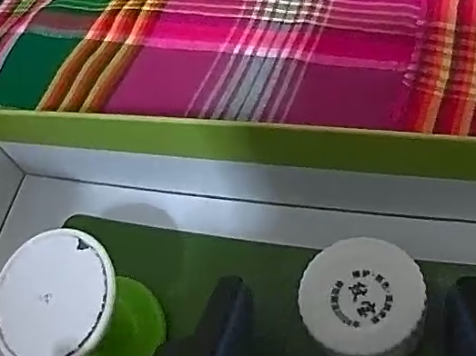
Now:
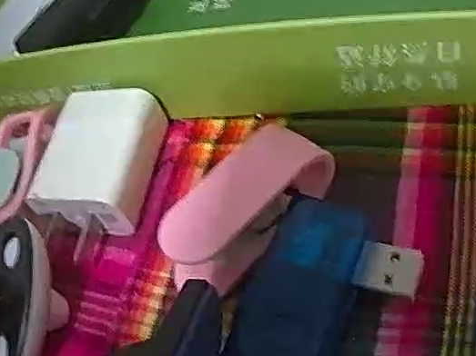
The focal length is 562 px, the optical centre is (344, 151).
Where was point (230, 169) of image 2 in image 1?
out of view
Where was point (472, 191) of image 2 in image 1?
out of view
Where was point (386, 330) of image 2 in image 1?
out of view
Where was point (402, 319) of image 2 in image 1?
out of view
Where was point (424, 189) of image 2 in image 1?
out of view
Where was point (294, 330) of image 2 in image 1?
out of view
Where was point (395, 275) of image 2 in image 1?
out of view
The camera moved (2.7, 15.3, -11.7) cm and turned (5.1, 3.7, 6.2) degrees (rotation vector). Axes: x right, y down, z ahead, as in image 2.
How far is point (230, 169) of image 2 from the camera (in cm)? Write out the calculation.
In image 1: out of view, so can't triangulate
Depth ≈ 13.4 cm
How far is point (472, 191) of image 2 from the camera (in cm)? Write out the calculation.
In image 1: out of view, so can't triangulate
Depth ≈ 14.7 cm
